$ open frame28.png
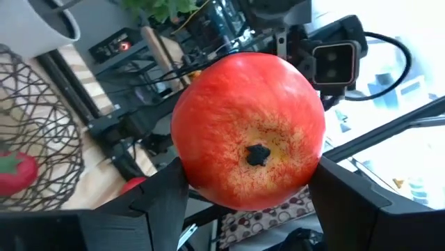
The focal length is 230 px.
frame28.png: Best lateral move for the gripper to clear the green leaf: right.
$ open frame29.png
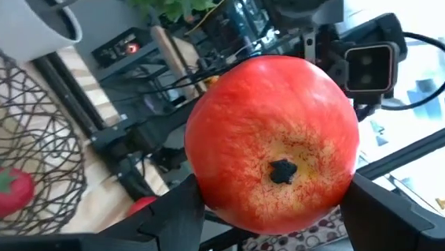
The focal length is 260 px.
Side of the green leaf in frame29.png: left.
